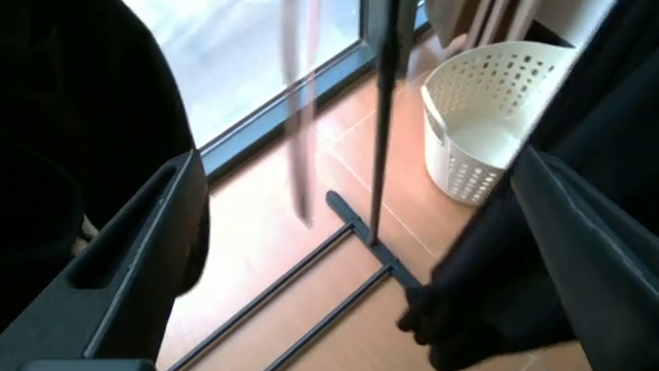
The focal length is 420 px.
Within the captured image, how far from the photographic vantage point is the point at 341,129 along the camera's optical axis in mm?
1394

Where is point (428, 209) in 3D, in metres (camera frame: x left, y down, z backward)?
(-0.293, 0.072, -1.247)

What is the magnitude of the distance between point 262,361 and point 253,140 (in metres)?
0.657

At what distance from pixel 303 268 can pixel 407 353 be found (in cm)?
35.9

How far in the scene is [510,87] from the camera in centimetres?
119.2

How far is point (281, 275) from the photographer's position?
118.6cm

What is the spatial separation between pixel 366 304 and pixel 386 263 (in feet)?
0.411

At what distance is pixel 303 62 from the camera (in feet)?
4.471

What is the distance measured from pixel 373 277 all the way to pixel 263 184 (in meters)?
0.451

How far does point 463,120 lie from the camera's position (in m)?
1.317

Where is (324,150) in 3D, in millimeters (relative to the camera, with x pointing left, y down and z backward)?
(19, -114, -1361)

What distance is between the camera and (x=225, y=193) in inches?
52.08

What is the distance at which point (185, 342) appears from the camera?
1.135 meters

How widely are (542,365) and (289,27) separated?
1133 millimetres

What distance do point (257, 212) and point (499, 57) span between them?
0.829 meters

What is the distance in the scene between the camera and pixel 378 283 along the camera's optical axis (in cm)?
117.1

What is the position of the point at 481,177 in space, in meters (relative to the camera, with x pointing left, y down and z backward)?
(-0.366, -0.019, -1.009)

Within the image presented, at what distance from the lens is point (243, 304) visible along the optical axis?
116.4 cm
